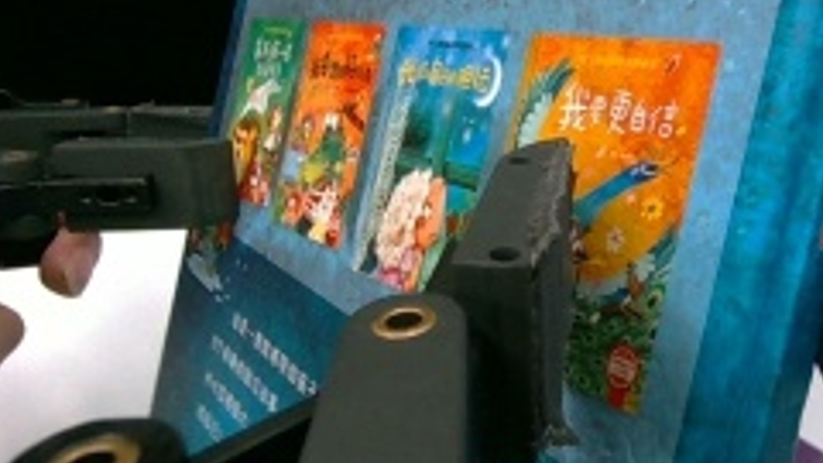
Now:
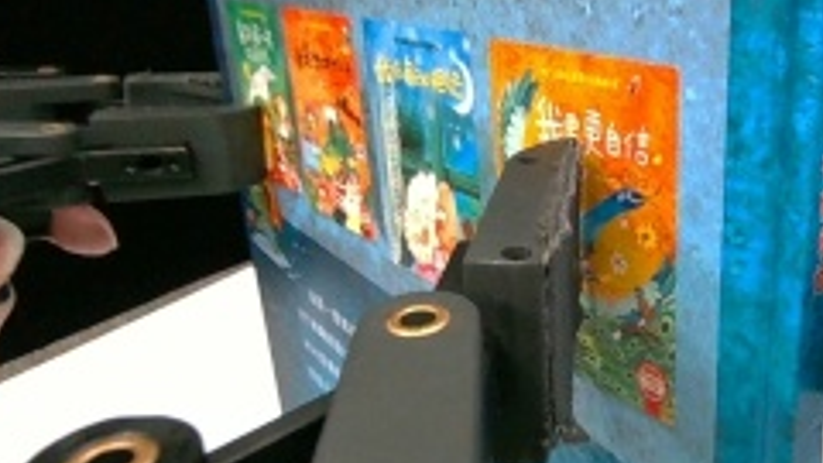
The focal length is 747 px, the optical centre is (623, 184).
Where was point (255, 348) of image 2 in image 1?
hidden
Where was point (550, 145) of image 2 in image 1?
moved
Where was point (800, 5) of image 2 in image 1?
moved
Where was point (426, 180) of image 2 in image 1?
moved
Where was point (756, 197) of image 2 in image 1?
moved
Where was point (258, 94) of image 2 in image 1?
moved
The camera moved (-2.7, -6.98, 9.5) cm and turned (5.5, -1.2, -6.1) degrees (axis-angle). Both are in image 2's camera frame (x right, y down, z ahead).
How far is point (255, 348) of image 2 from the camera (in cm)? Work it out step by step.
Match in image 1: hidden, so can't triangulate
Depth by eye ≈ 37.0 cm
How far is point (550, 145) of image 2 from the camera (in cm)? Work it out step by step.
Match in image 1: it moved, so can't triangulate
Depth by eye ≈ 10.6 cm
